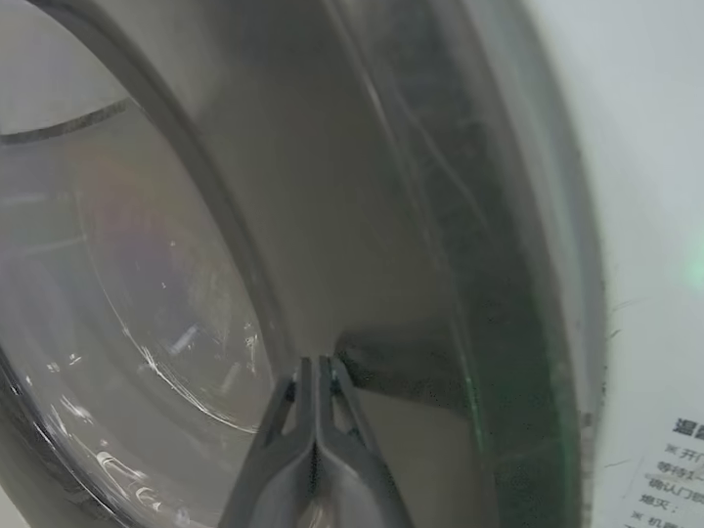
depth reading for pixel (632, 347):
14.4 centimetres
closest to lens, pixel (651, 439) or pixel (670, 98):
pixel (670, 98)
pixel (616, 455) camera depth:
15.7 centimetres
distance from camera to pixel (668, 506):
14.4 centimetres
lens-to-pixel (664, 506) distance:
14.4 centimetres
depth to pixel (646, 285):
13.2 centimetres
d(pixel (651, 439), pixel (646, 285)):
4.7 centimetres
